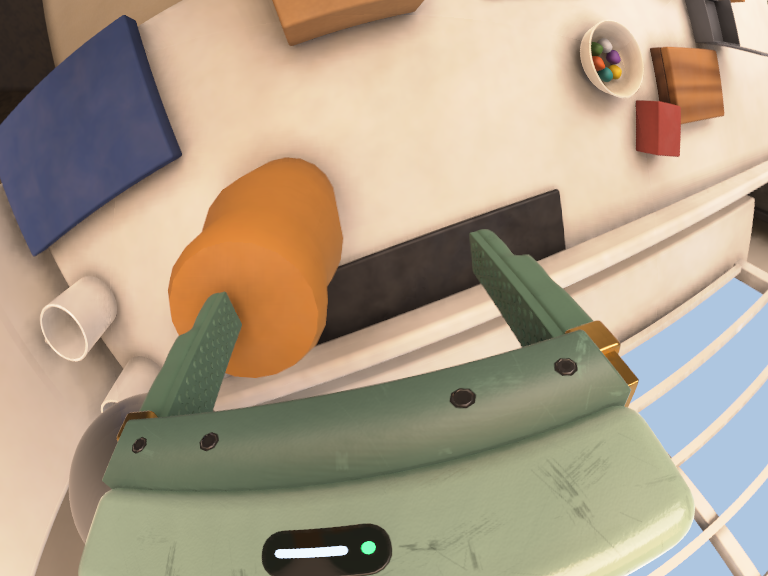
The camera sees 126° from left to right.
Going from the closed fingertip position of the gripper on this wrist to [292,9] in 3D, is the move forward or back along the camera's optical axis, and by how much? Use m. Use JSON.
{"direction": "forward", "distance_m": 0.101}

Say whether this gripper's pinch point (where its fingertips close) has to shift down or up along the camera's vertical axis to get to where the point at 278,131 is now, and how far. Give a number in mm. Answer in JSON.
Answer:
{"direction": "up", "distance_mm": 184}

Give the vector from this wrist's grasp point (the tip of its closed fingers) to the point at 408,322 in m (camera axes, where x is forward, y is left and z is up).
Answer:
(0.305, -0.048, -0.049)

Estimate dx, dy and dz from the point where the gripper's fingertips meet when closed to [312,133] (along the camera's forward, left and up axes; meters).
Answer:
(0.231, 0.070, 0.182)

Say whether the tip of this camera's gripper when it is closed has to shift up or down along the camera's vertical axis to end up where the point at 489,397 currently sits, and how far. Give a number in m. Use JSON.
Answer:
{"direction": "down", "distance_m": 0.022}

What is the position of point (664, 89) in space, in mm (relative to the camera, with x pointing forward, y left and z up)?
(394, -485, 344)

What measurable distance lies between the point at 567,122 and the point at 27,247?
855mm

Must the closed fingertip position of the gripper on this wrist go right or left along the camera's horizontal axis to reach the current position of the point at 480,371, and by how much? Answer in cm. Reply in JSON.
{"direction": "right", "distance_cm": 3.4}

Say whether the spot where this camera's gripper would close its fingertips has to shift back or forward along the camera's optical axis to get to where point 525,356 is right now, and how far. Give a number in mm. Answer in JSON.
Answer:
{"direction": "back", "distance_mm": 89}

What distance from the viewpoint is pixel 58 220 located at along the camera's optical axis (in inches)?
12.65

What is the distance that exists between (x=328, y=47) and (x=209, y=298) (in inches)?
13.76

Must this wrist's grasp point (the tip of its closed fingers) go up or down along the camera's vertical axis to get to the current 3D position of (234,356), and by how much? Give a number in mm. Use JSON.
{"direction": "down", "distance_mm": 40}

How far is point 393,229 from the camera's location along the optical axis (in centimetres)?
45.3

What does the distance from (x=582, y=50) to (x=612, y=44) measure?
0.085 metres

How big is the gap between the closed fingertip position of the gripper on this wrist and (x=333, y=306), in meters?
0.329

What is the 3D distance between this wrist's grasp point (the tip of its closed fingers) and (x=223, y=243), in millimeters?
61

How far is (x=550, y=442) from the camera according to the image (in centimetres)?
4.6

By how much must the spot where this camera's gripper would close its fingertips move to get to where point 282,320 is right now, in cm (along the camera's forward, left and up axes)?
(1.9, 3.6, -2.0)

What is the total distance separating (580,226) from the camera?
0.499 m

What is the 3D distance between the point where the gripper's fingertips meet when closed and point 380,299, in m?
0.331
